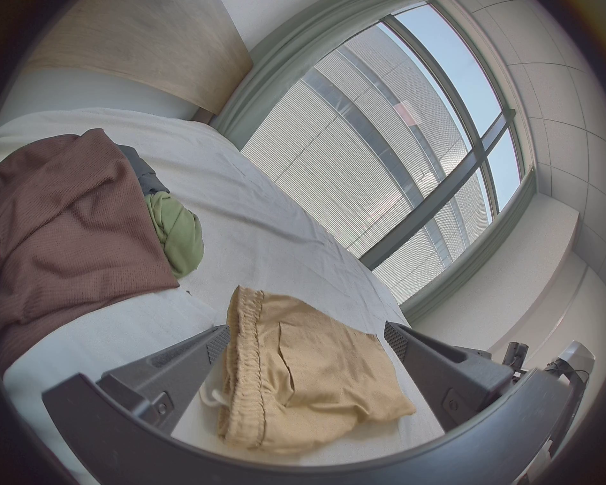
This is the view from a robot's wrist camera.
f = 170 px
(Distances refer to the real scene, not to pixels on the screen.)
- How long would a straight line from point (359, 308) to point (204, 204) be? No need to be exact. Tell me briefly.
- The estimated distance from point (204, 204) to point (359, 308) is 57 cm.
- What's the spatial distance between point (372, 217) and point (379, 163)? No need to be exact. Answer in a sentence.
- Taking depth into account, point (372, 217) and point (379, 163) are 43 cm apart.
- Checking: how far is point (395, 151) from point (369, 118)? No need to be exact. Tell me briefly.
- Between point (395, 151) and point (369, 118), the distance is 31 cm.
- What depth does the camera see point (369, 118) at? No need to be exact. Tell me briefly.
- Point (369, 118) has a depth from the camera of 95 cm.
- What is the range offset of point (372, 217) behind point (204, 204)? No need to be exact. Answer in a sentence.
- From the camera, point (372, 217) is more distant than point (204, 204) by 97 cm.
